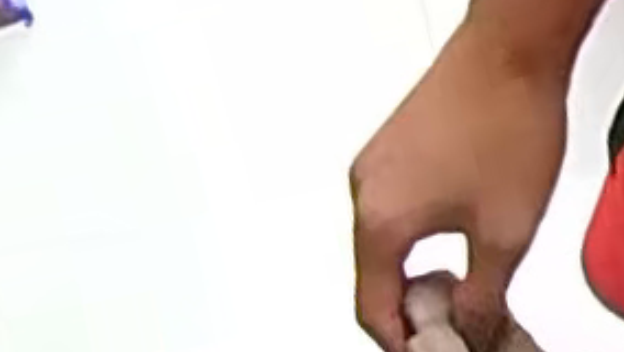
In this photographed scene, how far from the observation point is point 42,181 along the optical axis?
188.6 cm

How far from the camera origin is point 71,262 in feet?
6.255

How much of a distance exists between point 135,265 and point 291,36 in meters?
0.434

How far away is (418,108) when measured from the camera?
0.488m

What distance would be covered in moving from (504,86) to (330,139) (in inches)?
63.07

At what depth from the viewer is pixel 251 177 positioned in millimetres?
2026

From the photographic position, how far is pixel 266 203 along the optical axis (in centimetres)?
204.5

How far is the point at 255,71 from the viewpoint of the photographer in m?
2.022

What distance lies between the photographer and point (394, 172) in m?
0.490

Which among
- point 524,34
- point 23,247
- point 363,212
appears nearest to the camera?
point 524,34

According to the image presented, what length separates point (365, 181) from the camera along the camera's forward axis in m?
0.503

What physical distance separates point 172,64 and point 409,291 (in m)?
1.491

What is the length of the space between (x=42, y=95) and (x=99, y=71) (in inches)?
3.61

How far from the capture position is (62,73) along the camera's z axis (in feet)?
6.204

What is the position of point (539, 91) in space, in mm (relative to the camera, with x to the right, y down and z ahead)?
(83, -31, 462)

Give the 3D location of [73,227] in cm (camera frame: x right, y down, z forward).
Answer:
(-34.8, 7.5, 190.9)

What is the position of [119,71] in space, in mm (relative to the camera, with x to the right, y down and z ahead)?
(-285, -156, 1934)

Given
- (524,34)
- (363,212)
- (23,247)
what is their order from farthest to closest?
(23,247), (363,212), (524,34)

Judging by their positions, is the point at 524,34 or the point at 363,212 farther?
the point at 363,212

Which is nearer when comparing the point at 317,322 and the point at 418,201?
the point at 418,201

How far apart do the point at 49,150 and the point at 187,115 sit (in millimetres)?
220

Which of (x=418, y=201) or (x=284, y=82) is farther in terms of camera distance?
(x=284, y=82)

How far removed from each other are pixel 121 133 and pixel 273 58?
0.266 metres
